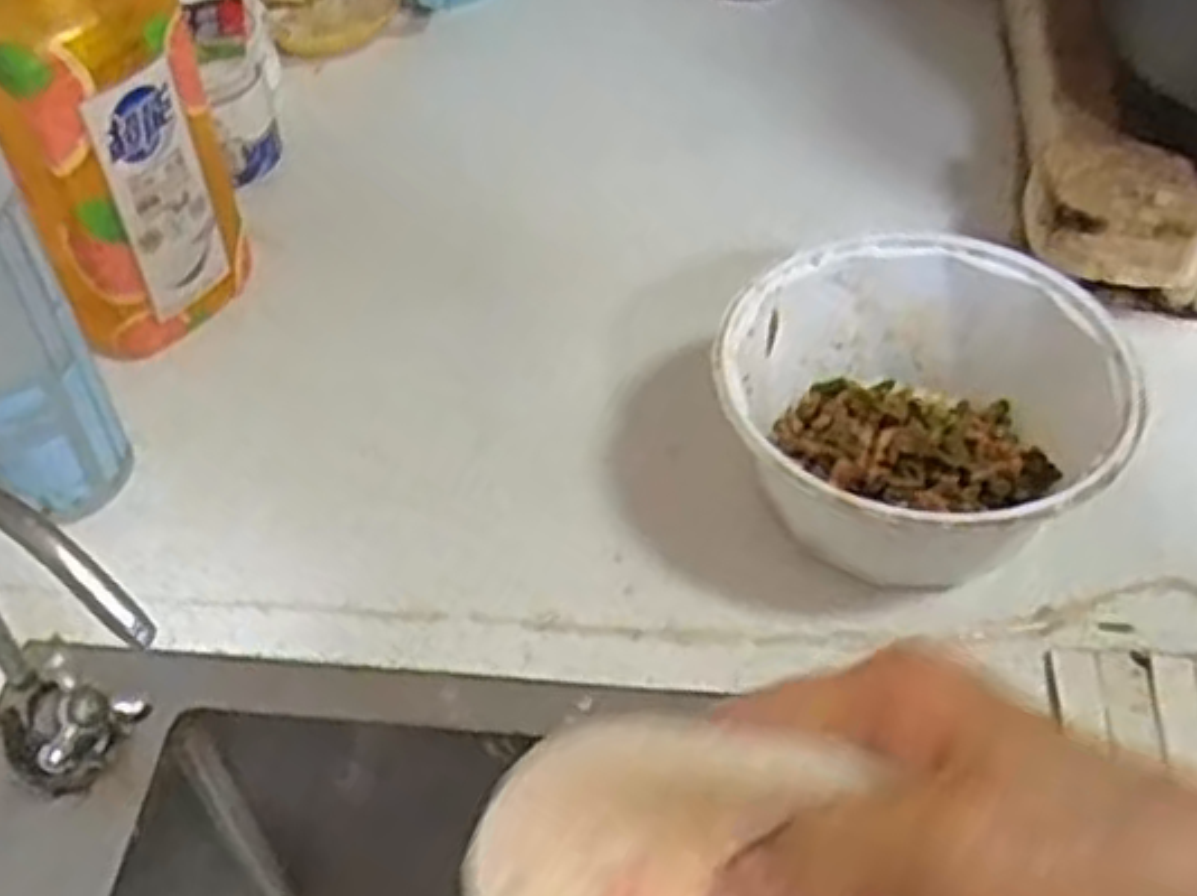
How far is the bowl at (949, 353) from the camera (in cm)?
55.8
